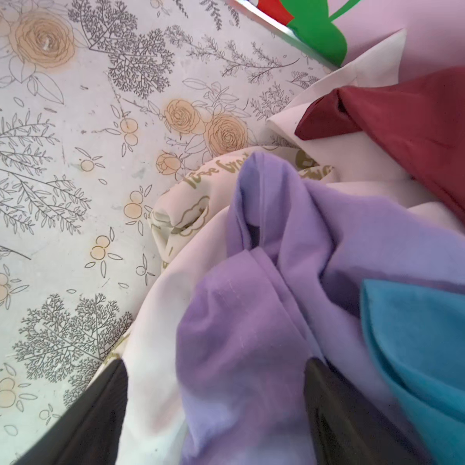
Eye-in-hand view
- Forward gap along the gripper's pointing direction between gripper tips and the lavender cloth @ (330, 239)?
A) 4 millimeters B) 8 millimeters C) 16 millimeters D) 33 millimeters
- D
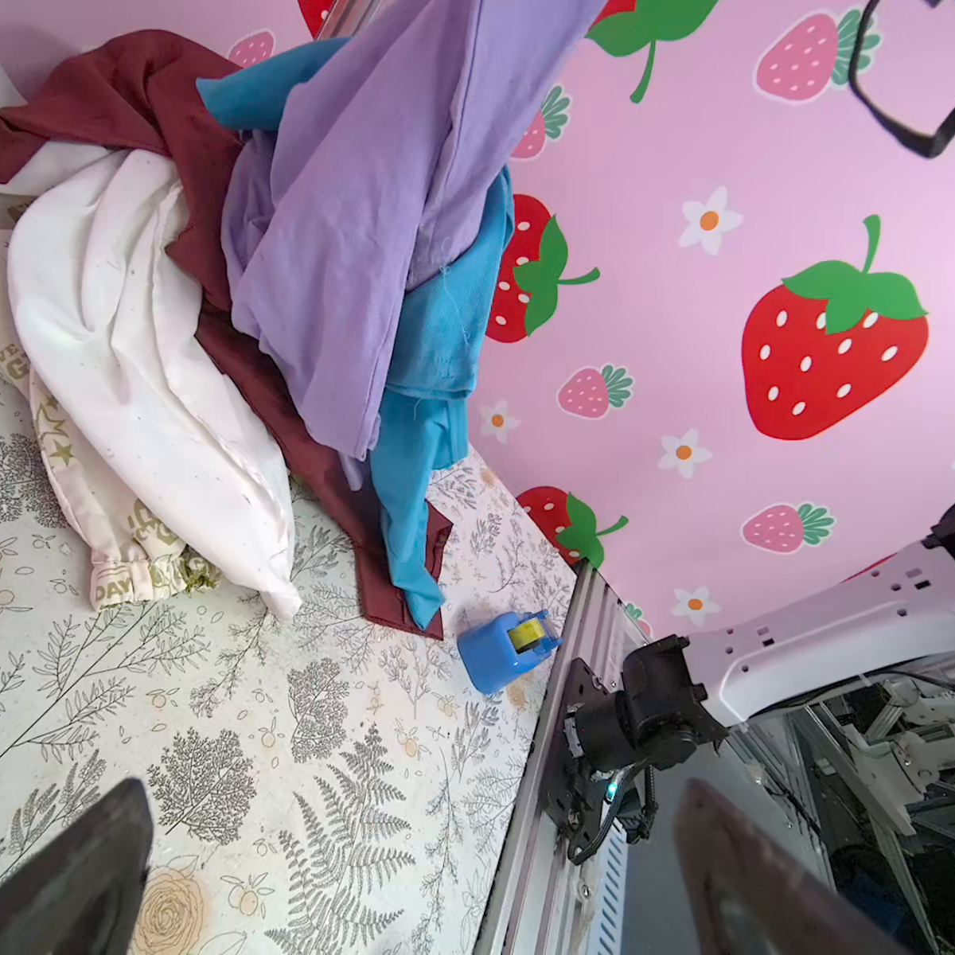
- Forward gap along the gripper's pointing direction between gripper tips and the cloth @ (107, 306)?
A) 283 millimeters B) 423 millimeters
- A
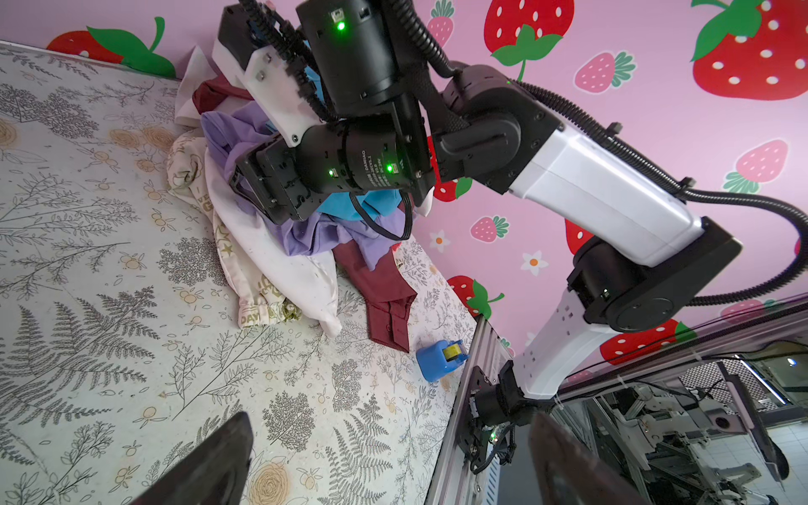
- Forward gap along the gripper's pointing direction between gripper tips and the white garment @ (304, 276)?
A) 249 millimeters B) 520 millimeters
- A
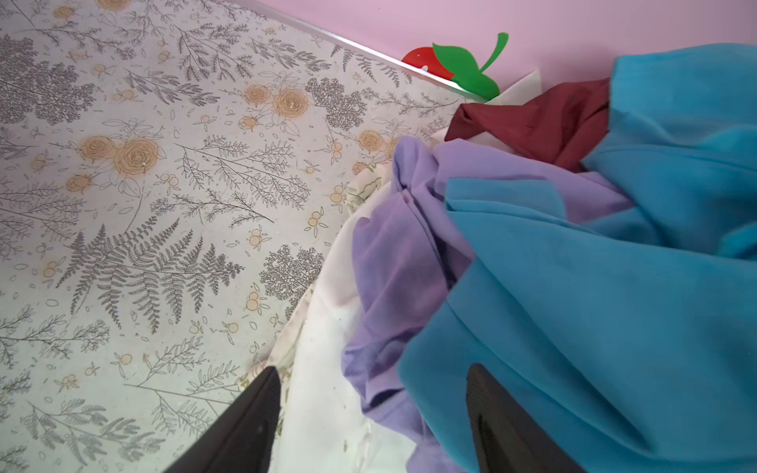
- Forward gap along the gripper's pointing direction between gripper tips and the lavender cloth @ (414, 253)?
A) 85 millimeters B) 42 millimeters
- A
